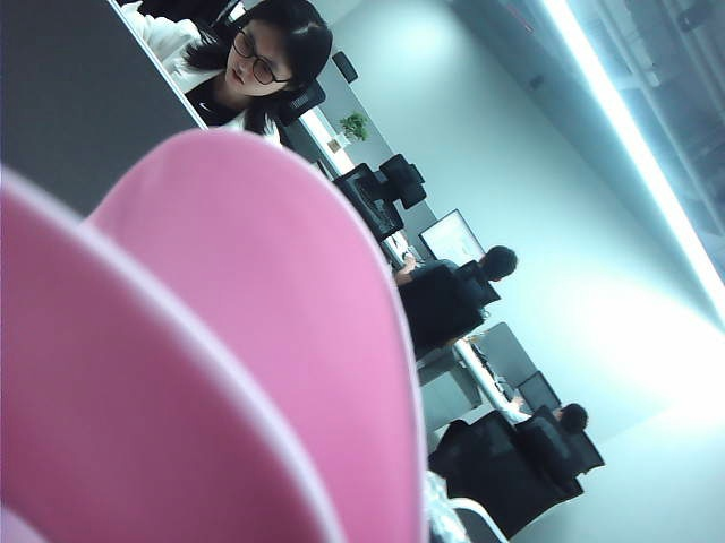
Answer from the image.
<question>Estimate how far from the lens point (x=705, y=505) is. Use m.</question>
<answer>3.757</answer>
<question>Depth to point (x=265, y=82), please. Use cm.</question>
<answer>118.6</answer>
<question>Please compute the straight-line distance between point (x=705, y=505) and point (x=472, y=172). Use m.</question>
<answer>3.032</answer>
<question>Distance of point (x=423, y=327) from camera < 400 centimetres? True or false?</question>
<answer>True</answer>
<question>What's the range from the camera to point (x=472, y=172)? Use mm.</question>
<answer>4251</answer>
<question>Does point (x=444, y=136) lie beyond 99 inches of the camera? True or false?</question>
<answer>True</answer>
